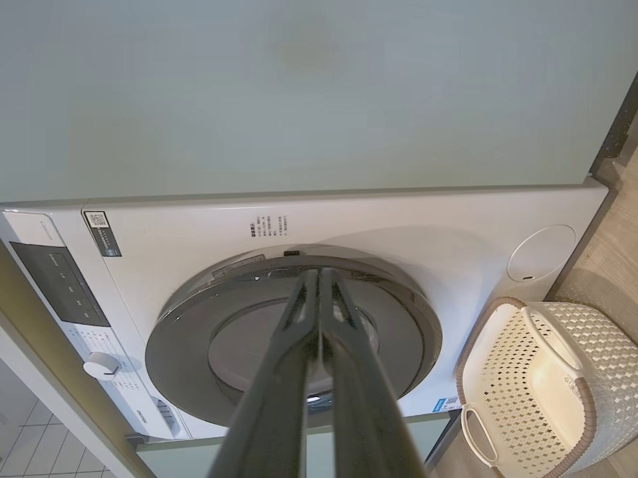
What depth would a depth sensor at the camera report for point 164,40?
27.0 cm.

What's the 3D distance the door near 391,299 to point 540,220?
23.6 cm.

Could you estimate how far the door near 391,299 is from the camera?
44.5 cm.

